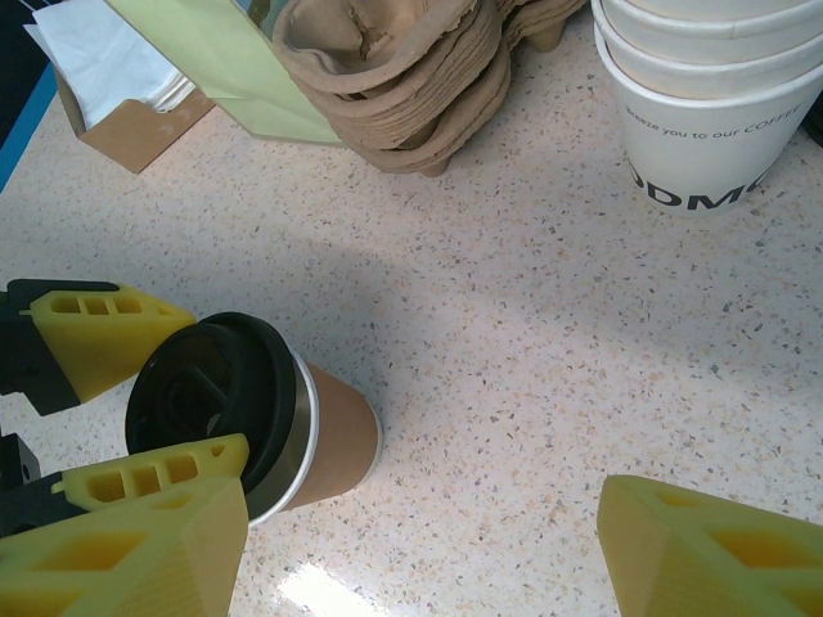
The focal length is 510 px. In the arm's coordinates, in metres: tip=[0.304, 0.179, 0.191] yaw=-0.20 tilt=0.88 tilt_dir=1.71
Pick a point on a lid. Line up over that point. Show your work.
Lid: pixel (221, 378)
Where the gripper would land: (555, 499)
Offset right in the image ≈ -0.118 m
Offset up in the image ≈ 0.050 m
Image right, in the arm's axes = (cos(yaw), sin(yaw)) = (cos(-0.20), sin(-0.20)) = (0.980, -0.199)
Image up, in the arm's axes = (-sin(yaw), cos(yaw)) = (0.199, 0.980)
Move = offset right × image right + offset up × image up = -0.118 × (0.980, -0.199) + 0.050 × (0.199, 0.980) = (-0.106, 0.072) m
New position = tip + move = (0.304, 0.179) + (-0.106, 0.072) = (0.198, 0.251) m
Distance to move = √((-0.106)² + 0.072²) = 0.128 m
Lined up before the move (within 0.02 m)? 0.128 ≥ 0.02, so no
